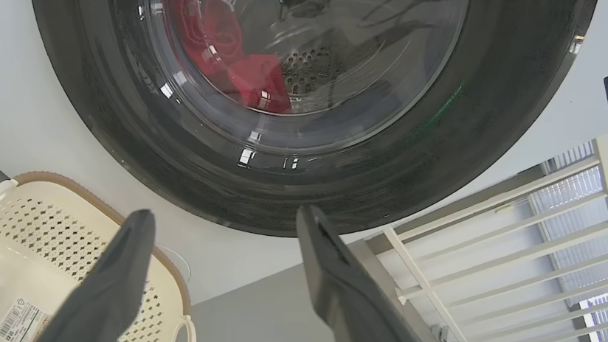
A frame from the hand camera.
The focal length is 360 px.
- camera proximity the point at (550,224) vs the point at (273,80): the point at (273,80)
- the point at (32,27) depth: 30.0 cm
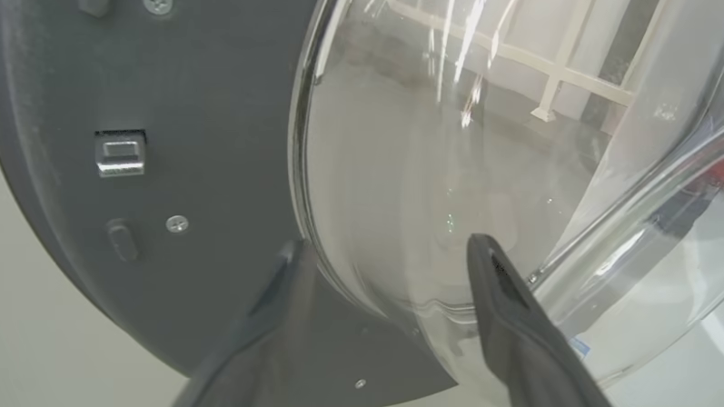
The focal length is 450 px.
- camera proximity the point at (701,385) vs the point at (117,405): the point at (701,385)
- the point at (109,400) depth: 48.7 cm
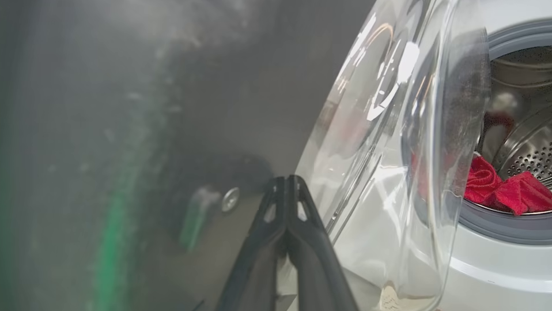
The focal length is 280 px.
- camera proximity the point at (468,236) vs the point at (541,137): the point at (468,236)
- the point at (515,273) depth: 42.2 cm
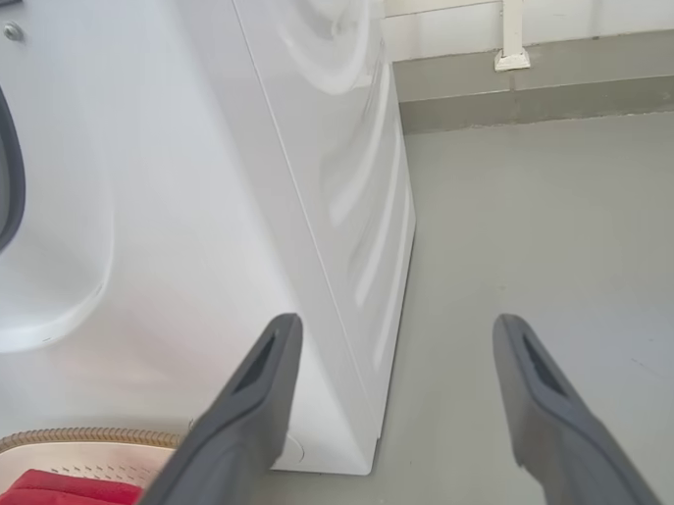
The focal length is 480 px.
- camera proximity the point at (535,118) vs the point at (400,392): the point at (400,392)
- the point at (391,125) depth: 54.2 cm
